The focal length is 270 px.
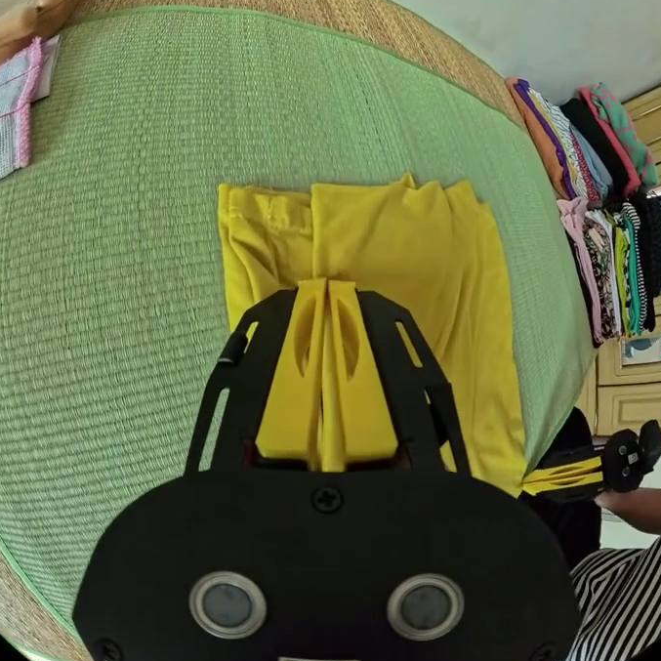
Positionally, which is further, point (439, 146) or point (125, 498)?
point (439, 146)

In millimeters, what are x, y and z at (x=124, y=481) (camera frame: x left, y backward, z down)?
(143, -146, 112)

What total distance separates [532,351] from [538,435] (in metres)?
0.161

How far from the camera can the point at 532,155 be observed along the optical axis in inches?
22.14

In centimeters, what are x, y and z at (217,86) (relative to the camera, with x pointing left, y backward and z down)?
(10.9, -17.9, -22.7)

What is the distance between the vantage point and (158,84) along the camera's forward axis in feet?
0.500

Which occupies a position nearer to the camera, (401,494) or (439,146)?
(401,494)

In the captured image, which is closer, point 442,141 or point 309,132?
point 309,132

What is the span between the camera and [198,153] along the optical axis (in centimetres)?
17.7

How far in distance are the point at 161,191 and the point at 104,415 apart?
166 millimetres

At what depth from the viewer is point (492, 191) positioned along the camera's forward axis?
384 mm

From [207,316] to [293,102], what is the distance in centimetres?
23.0

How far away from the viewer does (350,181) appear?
0.798ft

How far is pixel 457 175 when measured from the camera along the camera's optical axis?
0.335m

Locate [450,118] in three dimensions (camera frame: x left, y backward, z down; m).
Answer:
(-0.211, -0.353, -0.355)

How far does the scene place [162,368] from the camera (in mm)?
167

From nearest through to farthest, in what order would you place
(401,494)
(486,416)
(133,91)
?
(401,494)
(133,91)
(486,416)

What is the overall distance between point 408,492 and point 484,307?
32.4 cm

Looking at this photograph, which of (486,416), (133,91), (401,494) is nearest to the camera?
(401,494)

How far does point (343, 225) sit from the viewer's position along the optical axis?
0.214m

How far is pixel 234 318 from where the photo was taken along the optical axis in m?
0.185
